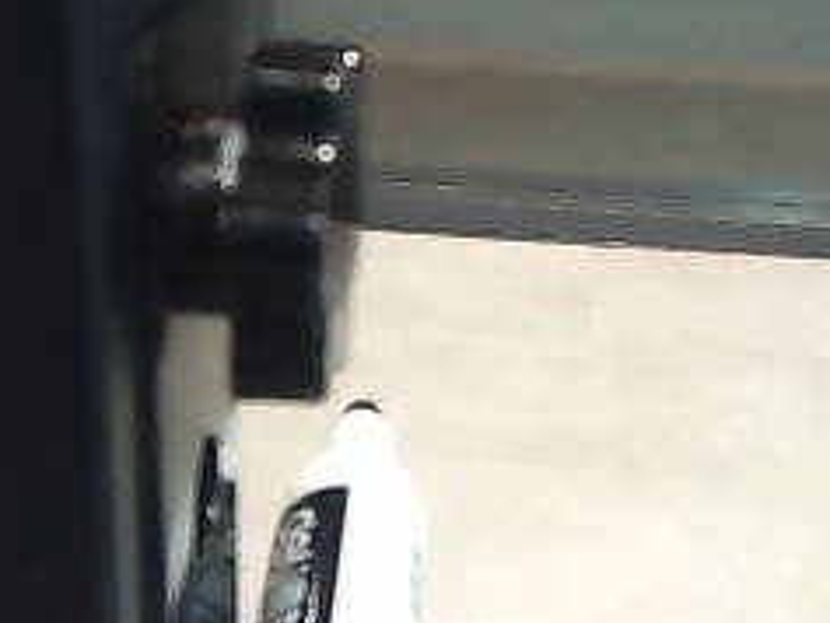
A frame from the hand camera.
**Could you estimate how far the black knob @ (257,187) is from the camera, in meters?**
0.092

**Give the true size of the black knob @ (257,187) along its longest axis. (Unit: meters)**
0.021

